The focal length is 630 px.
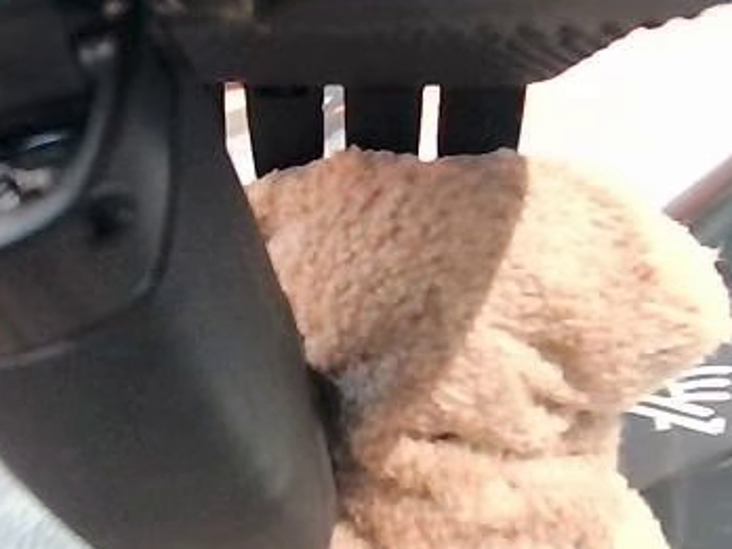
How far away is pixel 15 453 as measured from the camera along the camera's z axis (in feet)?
0.226

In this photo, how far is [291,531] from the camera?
91 millimetres

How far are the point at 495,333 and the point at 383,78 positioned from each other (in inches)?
1.46

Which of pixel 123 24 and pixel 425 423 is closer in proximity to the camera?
pixel 123 24

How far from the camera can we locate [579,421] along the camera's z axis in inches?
3.56

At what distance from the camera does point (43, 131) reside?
2.31 inches

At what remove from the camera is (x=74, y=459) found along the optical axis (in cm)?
7.2

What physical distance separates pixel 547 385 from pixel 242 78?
58 millimetres

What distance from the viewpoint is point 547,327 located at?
0.085m

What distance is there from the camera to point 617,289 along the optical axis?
0.084 meters

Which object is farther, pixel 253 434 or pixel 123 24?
pixel 253 434

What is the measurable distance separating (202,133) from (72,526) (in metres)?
0.053

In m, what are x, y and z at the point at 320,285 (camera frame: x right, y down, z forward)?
(-0.006, 0.001, 0.086)

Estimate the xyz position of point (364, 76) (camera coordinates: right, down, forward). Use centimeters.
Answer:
(0.0, -2.7, 8.4)

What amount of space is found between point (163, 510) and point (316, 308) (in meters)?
0.033

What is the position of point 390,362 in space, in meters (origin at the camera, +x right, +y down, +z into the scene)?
(0.003, 0.012, 0.090)

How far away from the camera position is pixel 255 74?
8.3 cm

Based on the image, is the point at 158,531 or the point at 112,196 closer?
the point at 112,196

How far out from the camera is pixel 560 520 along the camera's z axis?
9.3cm

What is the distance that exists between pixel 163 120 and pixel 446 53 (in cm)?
3.5

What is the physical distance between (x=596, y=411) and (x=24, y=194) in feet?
0.248
